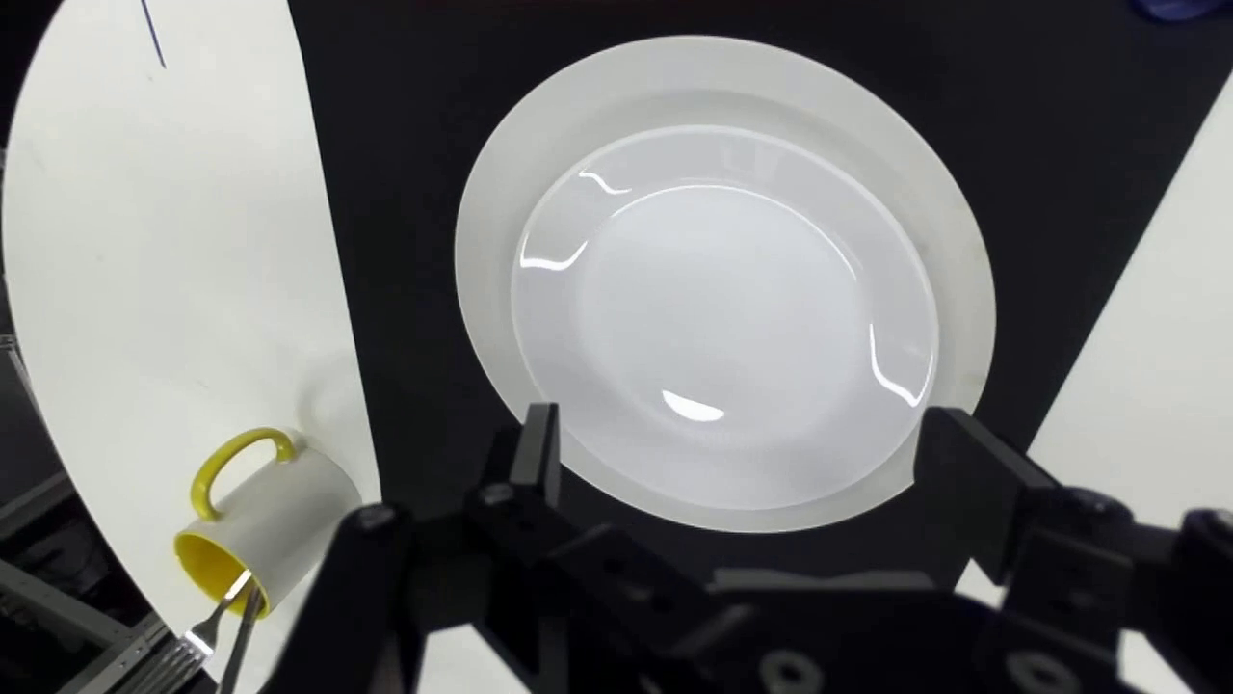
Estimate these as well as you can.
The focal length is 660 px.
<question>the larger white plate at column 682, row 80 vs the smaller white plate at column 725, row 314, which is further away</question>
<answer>The smaller white plate.</answer>
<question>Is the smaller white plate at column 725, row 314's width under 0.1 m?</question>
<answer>No.</answer>
